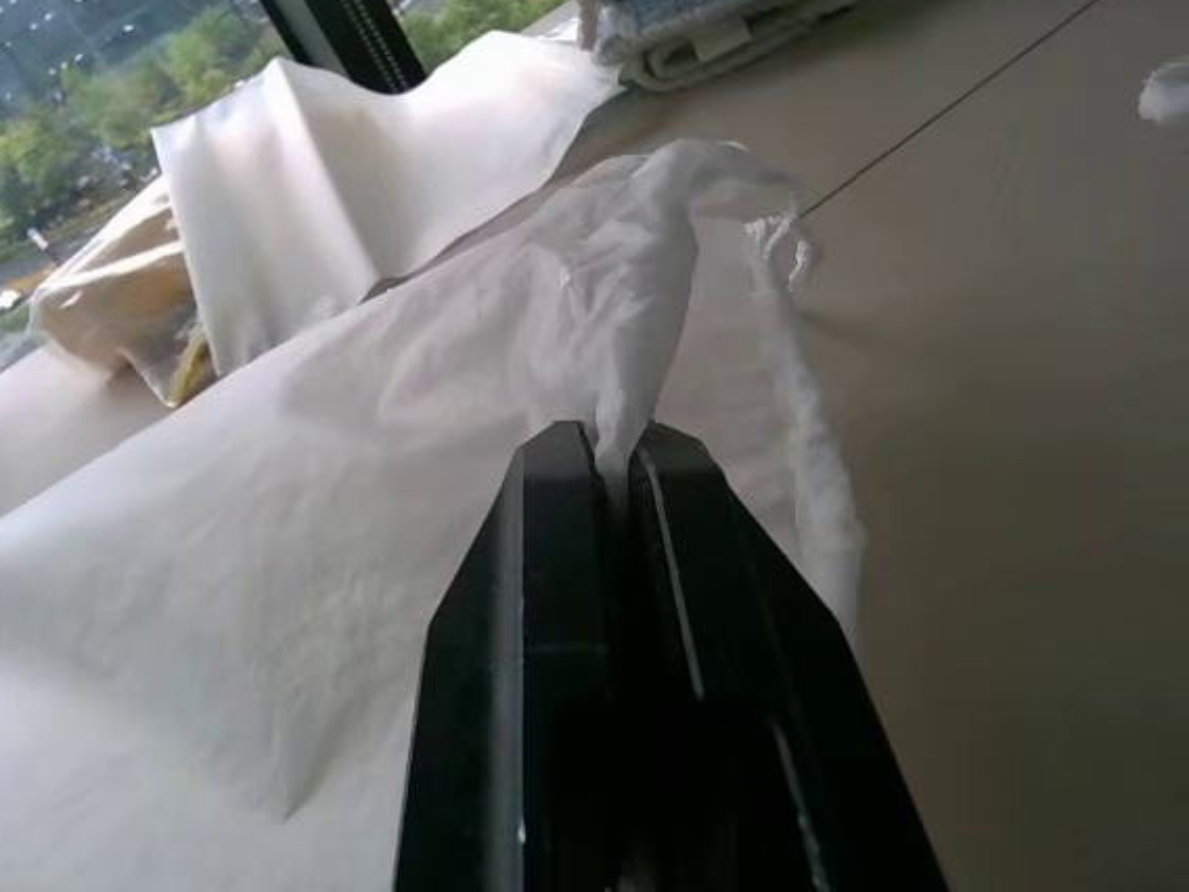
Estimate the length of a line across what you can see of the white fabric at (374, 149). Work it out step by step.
True size ≈ 22.1 cm
Opposite edges: (187, 254), (563, 44)
Size in pixels = √((563 - 187)² + (254 - 44)²) = 431 px
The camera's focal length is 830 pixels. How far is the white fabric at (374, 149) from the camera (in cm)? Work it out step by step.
Distance = focal length · true size / size in pixels = 830 · 22.1 / 431 = 42.6 cm
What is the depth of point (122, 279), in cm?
40.1
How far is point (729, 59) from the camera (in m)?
0.38
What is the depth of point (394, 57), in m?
0.58
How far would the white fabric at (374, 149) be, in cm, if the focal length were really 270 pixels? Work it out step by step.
Distance = focal length · true size / size in pixels = 270 · 22.1 / 431 = 13.8 cm
